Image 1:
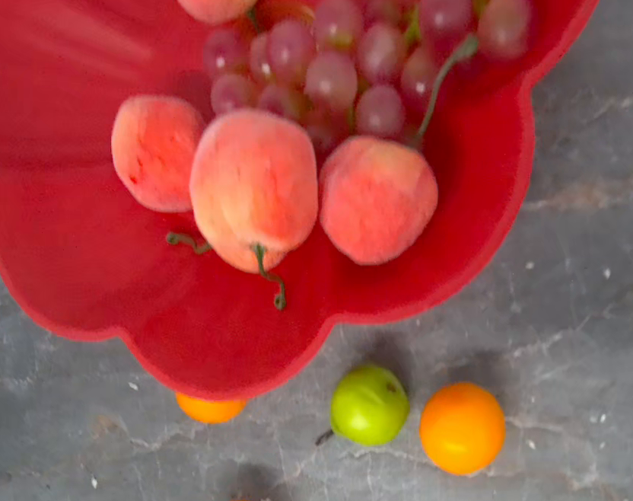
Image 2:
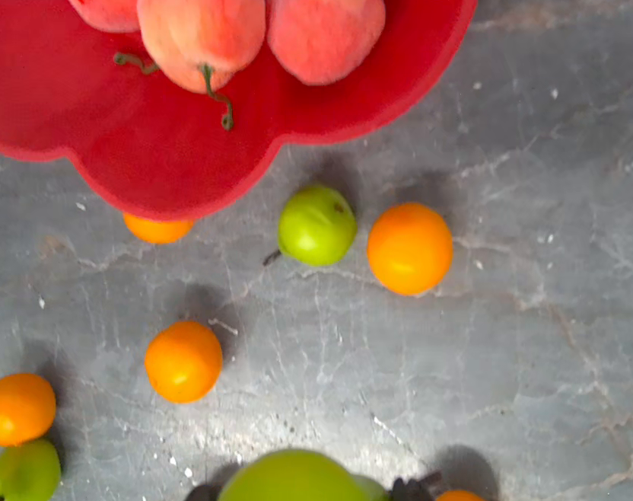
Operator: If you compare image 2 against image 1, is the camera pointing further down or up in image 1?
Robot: up
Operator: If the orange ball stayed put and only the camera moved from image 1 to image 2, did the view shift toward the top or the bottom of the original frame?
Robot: the bottom
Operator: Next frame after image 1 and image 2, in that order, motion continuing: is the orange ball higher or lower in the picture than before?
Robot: higher
